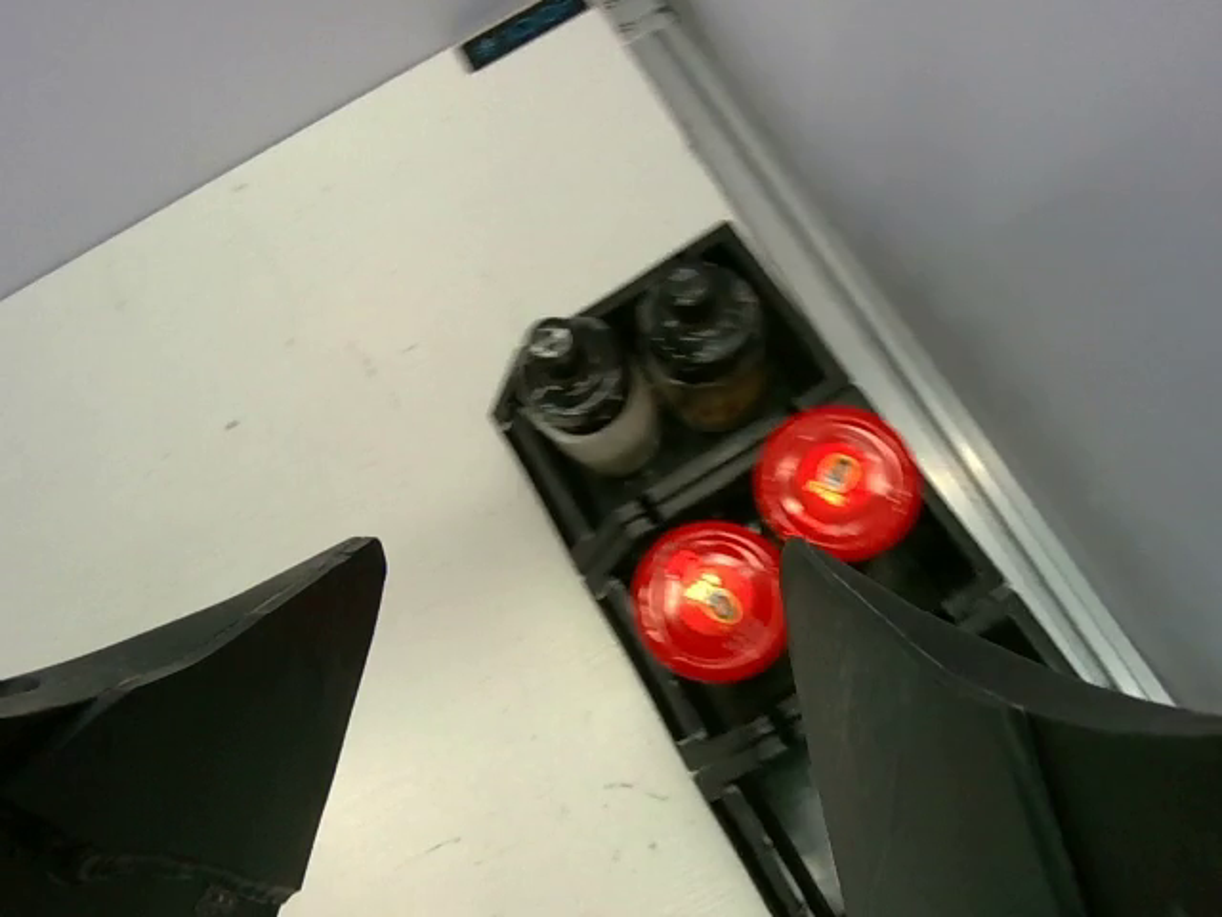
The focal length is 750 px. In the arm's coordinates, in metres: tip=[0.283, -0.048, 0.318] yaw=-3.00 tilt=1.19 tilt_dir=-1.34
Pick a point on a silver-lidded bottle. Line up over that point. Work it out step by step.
Silver-lidded bottle: at (583, 392)
Spot straight below the gripper: (685, 627)
Gap right in the image ~ -0.049 m
Gap up in the image ~ 0.114 m
Image right, in the arm's axes = (cos(yaw), sin(yaw)) = (cos(-3.00), sin(-3.00)) = (-0.990, -0.141)
Image up, in the arm's axes = (-sin(yaw), cos(yaw)) = (0.141, -0.990)
Move = gap right * image right + gap up * image up = -0.049 * (-0.990, -0.141) + 0.114 * (0.141, -0.990) = (0.065, -0.106) m
Goal = tip + move = (0.283, -0.048) + (0.065, -0.106) = (0.348, -0.154) m
Length of the move = sqrt(0.065**2 + (-0.106)**2) = 0.124 m
Lined up before the move (within 0.02 m)? 0.124 >= 0.02, so no
